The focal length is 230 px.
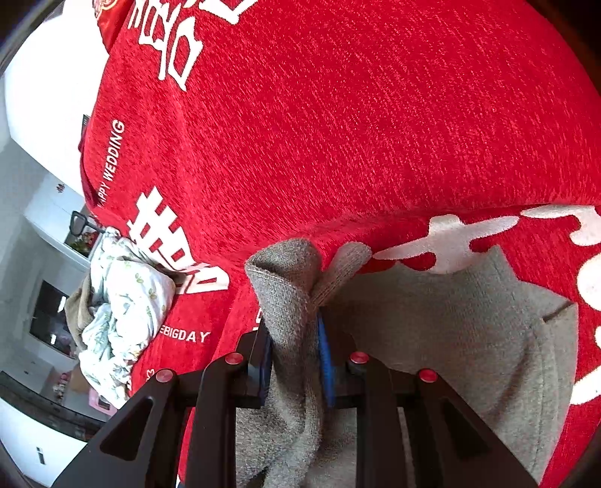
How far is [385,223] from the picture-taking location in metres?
0.24

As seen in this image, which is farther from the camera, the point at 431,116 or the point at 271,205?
the point at 271,205

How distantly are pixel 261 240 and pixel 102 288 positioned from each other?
720mm

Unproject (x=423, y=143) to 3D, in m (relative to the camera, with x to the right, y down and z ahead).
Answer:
(0.093, -0.082, 0.134)

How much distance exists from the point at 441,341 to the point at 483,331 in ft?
0.12

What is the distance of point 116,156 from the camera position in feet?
1.25

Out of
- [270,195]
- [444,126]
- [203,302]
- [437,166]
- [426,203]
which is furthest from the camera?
[203,302]

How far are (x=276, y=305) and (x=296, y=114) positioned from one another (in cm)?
15.6

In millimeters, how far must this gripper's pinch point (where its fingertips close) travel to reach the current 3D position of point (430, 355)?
116

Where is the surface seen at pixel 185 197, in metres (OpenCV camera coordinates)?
(-0.196, -0.104, 0.371)

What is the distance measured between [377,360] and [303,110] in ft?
0.60

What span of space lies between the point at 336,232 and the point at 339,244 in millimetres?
24

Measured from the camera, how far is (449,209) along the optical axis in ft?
0.55

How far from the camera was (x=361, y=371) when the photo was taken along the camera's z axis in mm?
71

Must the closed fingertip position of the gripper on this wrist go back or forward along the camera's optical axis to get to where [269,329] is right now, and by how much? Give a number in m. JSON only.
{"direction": "back", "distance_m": 0.030}

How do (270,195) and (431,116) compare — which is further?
(270,195)

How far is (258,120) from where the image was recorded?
7.36 inches

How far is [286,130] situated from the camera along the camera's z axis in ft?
0.60

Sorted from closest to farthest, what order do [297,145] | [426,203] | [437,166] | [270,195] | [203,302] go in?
[437,166] < [426,203] < [297,145] < [270,195] < [203,302]

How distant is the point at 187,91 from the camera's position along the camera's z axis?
0.20 metres

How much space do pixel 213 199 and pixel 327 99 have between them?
201 mm

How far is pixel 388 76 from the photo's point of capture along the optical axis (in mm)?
115

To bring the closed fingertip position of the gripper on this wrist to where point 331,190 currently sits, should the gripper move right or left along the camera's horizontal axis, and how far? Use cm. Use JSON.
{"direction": "right", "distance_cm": 3.2}

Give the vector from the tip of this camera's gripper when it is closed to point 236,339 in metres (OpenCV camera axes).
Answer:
(-0.096, 0.098, 0.218)

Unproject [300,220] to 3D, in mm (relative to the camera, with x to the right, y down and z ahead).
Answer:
(5, -39, 249)

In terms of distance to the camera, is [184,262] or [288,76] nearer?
[288,76]

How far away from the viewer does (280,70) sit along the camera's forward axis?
0.479 feet
